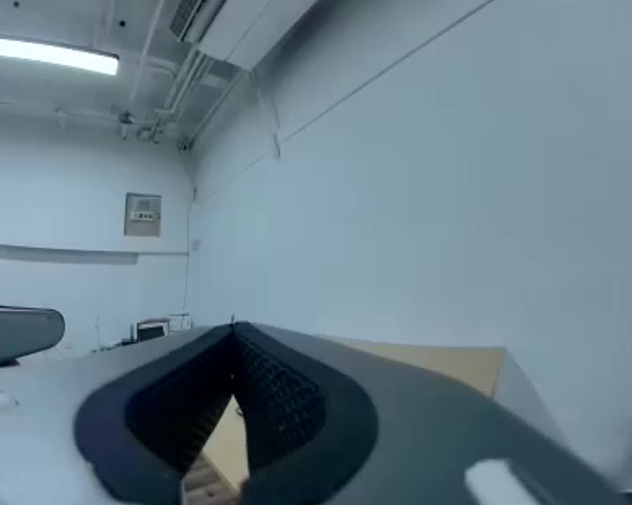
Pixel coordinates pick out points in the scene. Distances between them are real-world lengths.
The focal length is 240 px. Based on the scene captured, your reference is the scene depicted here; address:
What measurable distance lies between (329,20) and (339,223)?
1.66 m

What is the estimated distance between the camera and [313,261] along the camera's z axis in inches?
71.37

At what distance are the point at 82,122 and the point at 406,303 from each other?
4.05 m

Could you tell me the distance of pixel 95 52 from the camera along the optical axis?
3.357ft

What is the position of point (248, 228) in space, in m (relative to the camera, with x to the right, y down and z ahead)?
(-0.638, -0.219, 2.303)

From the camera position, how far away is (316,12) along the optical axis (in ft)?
5.21

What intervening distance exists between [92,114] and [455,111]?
11.610 ft

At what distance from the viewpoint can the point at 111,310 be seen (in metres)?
2.38

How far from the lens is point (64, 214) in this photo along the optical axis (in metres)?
1.94

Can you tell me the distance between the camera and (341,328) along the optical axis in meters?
1.66

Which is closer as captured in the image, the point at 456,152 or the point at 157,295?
the point at 456,152

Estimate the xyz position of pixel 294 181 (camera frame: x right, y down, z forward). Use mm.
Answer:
(-159, -558, 1915)

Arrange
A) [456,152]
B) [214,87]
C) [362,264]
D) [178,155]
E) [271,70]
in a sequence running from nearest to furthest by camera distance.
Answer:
[456,152], [362,264], [271,70], [214,87], [178,155]

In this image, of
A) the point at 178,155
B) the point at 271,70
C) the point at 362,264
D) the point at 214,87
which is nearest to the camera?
the point at 362,264

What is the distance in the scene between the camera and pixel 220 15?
1195mm

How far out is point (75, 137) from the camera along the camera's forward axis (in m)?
1.98

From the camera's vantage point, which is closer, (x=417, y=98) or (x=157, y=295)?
(x=417, y=98)

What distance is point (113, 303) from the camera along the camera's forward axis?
2.40m

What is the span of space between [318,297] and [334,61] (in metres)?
1.74

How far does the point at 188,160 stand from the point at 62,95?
2.02 m

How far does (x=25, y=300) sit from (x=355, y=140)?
3.78 metres

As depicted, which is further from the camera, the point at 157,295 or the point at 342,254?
the point at 157,295

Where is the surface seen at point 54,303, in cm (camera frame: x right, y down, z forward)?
(-293.7, 78.8, 187.2)
